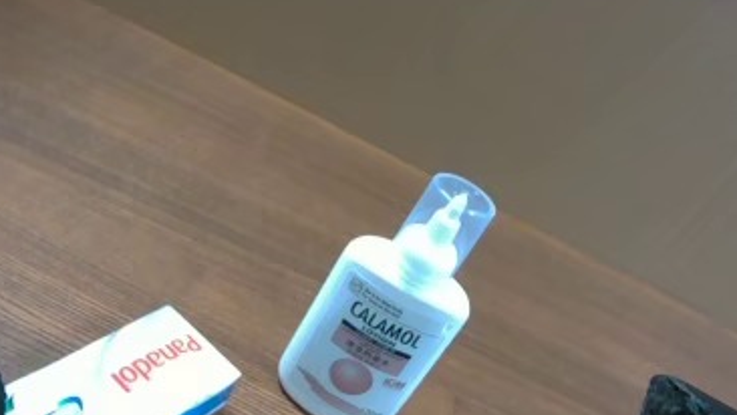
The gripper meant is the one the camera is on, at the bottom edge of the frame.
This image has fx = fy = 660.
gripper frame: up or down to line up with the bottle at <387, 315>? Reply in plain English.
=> The gripper should go down.
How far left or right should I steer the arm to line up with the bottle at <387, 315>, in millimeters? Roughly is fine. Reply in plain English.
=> Something like 26 mm right.
